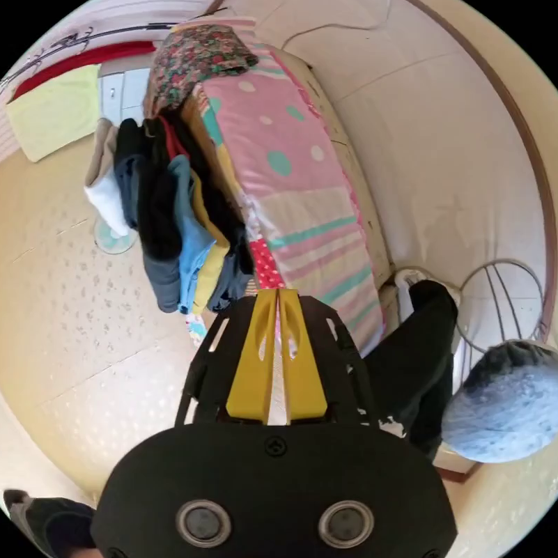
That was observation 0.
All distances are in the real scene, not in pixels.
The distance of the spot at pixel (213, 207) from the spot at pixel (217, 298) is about 26.7 cm.
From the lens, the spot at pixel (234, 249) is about 49.2 cm away.
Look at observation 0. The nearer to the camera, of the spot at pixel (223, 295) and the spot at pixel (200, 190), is the spot at pixel (200, 190).
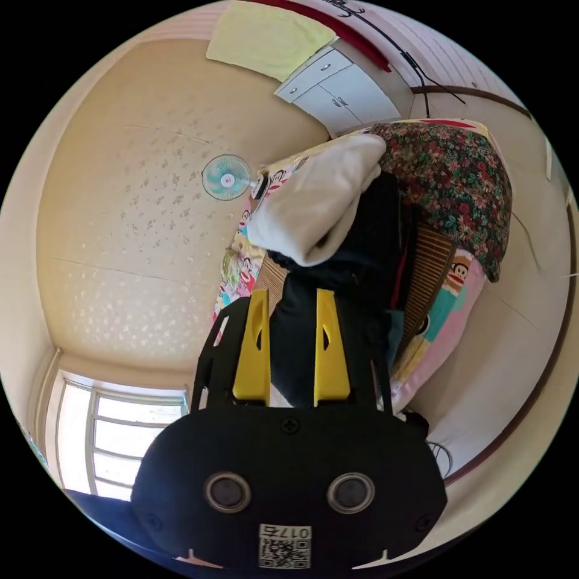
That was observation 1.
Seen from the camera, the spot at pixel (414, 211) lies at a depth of 35.0 cm.
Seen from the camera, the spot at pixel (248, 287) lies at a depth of 130.2 cm.
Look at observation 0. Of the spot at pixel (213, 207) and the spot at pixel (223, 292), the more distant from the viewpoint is the spot at pixel (223, 292).
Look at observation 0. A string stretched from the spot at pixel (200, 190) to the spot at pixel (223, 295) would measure 30.4 cm.
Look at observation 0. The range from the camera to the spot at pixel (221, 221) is 47.2 cm.
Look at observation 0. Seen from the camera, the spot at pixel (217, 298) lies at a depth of 57.3 cm.
